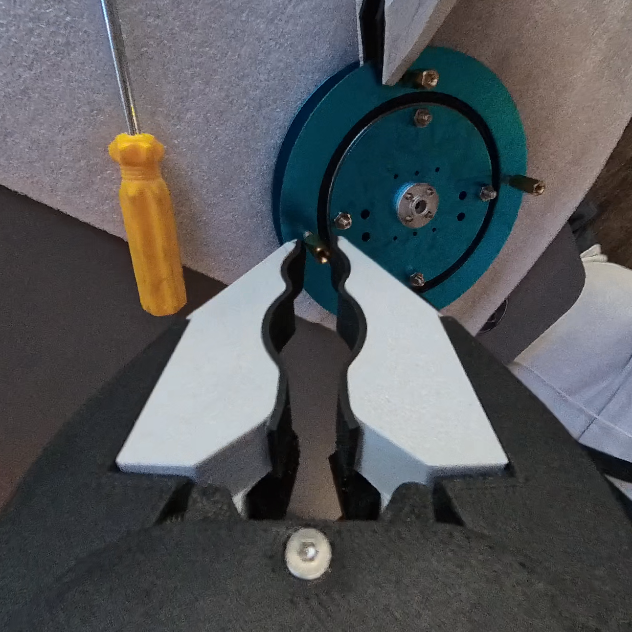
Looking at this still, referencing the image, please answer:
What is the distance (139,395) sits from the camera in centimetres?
7.9

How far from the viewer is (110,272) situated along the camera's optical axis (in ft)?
0.541

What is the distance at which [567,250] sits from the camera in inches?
10.20

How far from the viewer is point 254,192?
0.165 m

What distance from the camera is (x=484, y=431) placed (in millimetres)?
71

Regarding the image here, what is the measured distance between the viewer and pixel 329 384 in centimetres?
24.4

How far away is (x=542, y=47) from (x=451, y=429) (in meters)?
0.202

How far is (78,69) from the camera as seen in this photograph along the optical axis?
124 millimetres

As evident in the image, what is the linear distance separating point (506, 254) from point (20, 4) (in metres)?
0.246

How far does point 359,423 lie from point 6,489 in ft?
0.704

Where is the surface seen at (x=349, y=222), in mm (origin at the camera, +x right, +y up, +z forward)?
(14, 39, 158)

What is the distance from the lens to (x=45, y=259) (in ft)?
0.505

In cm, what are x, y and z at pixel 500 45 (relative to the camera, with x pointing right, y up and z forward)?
(8.5, 12.5, 16.9)

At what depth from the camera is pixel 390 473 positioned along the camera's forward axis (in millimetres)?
71

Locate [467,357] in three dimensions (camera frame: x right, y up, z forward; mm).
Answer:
(33, -8, 85)

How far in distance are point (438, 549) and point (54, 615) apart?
0.151 feet

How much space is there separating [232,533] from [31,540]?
29 mm
